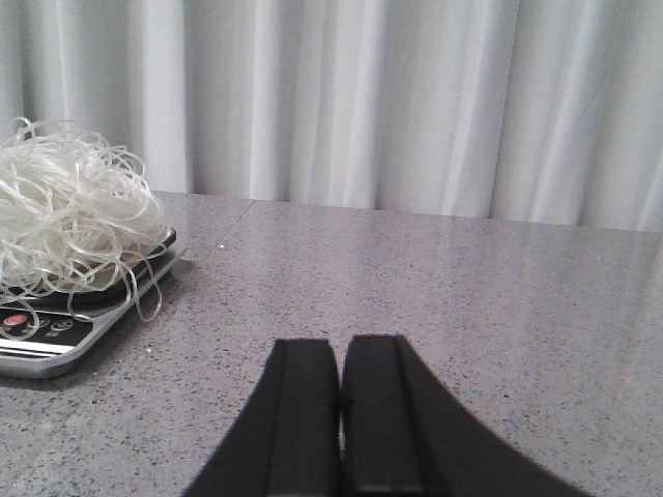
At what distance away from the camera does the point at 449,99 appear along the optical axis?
681mm

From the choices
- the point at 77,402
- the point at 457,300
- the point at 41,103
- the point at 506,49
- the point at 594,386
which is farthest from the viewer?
the point at 41,103

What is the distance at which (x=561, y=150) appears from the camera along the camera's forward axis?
0.676m

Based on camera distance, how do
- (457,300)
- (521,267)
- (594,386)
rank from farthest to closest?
(521,267), (457,300), (594,386)

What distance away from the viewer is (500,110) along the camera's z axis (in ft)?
2.200

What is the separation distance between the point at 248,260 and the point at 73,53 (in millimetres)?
403

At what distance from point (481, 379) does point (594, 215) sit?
48.9 cm

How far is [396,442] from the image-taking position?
0.253 feet

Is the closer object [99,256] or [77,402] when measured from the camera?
[77,402]

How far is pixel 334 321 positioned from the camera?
390 mm

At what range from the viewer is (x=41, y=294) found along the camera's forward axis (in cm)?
32.2

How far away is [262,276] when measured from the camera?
46.0 centimetres

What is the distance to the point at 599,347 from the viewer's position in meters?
0.383

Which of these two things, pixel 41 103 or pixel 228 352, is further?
pixel 41 103

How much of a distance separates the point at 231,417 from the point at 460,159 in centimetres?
51.9

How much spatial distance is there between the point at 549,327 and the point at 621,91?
412mm

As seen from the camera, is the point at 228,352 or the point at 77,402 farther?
the point at 228,352

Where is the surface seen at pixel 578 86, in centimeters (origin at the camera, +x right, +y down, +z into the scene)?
(31.2, -18.7, 64.1)

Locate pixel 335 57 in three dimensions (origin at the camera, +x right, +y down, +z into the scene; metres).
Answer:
(0.009, -0.240, 0.686)

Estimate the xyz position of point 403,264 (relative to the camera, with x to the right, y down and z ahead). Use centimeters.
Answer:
(7.6, 2.8, 51.7)

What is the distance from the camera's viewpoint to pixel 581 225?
0.716 m

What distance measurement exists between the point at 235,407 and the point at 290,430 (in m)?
0.222

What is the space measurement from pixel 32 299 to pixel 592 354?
1.259 ft
